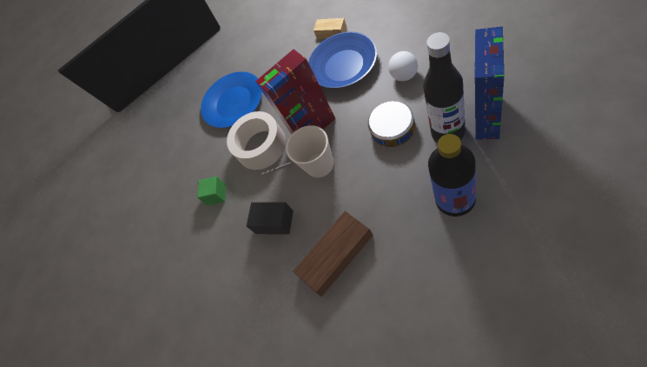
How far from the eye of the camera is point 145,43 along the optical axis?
98.7 cm

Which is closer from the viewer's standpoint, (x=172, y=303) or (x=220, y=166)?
(x=172, y=303)

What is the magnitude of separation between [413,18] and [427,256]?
52.5 cm

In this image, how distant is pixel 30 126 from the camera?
1189mm

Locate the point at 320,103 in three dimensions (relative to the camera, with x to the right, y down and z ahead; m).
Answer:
(-0.005, -0.152, 0.827)

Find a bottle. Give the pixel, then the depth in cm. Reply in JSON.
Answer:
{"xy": [452, 176], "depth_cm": 61.2}

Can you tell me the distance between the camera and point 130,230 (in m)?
0.920

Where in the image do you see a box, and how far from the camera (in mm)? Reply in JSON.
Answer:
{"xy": [270, 217], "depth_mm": 781}

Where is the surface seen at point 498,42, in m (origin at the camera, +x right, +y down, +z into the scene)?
(0.257, -0.207, 0.644)

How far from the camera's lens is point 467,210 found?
2.342 feet

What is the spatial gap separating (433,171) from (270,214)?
1.002 ft

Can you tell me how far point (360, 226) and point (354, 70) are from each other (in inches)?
14.24

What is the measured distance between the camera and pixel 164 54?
3.460 ft

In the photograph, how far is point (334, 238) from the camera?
2.420 feet

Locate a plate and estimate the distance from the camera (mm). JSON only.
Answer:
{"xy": [230, 99], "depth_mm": 996}

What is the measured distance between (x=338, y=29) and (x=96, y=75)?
1.783 ft

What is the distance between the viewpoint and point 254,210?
798mm

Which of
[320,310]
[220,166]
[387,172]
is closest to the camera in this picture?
[320,310]

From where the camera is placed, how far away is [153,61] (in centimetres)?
104.7

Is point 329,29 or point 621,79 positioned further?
point 329,29
